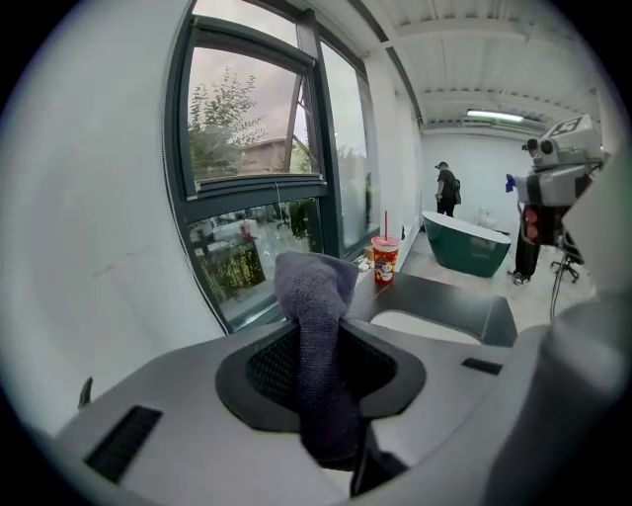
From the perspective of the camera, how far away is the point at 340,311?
105 mm

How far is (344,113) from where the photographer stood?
1062 millimetres

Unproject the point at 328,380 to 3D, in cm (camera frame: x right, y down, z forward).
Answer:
(1.0, 10.0, 9.1)

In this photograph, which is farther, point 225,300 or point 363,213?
point 363,213

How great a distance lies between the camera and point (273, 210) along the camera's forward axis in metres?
0.936

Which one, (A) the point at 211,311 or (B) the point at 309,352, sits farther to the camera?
(A) the point at 211,311

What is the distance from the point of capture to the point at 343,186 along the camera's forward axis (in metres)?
1.285

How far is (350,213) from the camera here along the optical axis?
4.797ft

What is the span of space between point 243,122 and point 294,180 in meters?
0.360

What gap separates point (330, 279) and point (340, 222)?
84.2 centimetres

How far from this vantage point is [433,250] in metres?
1.821

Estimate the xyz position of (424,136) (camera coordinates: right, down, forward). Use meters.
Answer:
(2.799, -2.887, 2.784)

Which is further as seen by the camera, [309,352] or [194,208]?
[194,208]

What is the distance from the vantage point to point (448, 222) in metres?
1.584

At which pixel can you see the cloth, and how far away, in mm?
[318,297], 102 mm

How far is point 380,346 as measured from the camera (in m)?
0.066

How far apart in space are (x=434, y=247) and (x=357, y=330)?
7.781ft

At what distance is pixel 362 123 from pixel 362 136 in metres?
0.173
